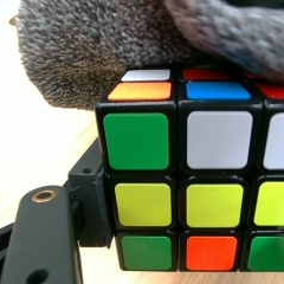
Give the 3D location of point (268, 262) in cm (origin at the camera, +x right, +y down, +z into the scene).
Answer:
(4.2, 4.0, 8.0)

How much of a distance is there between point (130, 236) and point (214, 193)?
31 mm

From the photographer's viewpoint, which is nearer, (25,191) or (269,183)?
(269,183)

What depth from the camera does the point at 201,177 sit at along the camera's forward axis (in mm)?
72

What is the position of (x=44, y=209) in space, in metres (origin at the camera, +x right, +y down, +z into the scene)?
(-0.024, 0.017, 0.068)

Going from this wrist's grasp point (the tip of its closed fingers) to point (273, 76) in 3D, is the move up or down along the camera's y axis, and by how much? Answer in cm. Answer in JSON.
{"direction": "up", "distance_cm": 2.0}

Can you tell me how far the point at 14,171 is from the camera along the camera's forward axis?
0.223 m

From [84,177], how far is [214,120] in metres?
0.039

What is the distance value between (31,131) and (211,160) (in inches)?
8.57

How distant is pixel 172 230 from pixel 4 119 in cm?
23.9

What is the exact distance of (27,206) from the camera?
0.070m

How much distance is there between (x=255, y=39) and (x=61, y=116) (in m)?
0.223

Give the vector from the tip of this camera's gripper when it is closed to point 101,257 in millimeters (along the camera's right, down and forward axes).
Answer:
(-50, 71, 57)

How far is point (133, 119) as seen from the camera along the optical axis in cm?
6.7

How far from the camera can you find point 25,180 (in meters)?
0.215

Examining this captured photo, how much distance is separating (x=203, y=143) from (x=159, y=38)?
0.052 meters

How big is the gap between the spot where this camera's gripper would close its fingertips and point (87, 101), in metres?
0.053

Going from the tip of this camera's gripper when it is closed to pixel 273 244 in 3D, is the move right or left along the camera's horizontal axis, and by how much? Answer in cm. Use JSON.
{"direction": "right", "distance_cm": 1.7}

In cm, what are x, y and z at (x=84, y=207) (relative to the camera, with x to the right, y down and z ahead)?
(-1.6, 1.9, 7.8)

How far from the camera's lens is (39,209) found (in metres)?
0.068

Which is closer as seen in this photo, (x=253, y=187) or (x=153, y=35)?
(x=253, y=187)

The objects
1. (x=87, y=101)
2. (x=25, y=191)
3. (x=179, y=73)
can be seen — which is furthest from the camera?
(x=25, y=191)

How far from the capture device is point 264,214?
74 millimetres

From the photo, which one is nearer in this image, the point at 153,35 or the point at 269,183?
the point at 269,183

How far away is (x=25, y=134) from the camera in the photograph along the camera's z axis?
0.818ft

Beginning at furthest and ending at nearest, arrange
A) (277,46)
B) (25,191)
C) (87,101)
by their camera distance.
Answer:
1. (25,191)
2. (87,101)
3. (277,46)

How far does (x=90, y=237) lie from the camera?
0.267ft
